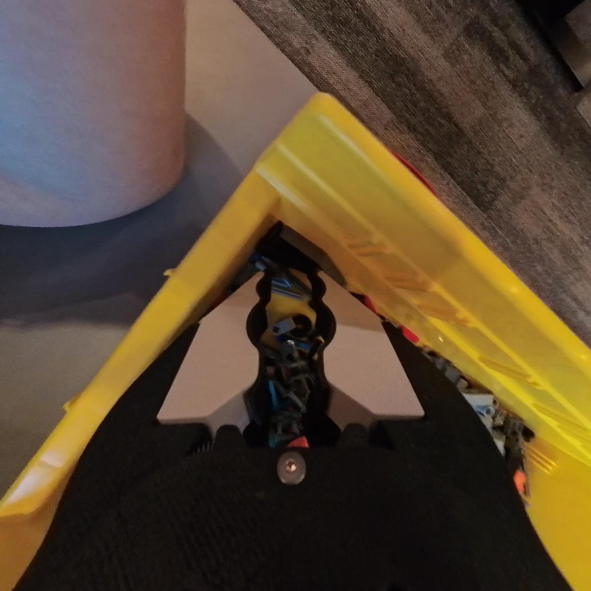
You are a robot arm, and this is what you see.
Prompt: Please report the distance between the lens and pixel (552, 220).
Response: 0.970 m.

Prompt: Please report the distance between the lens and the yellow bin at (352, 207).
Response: 0.081 m.

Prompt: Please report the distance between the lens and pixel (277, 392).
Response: 0.156 m.

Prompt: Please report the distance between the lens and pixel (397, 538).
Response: 0.041 m.

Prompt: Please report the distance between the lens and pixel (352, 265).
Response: 0.126 m.

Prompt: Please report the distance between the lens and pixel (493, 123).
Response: 0.884 m.

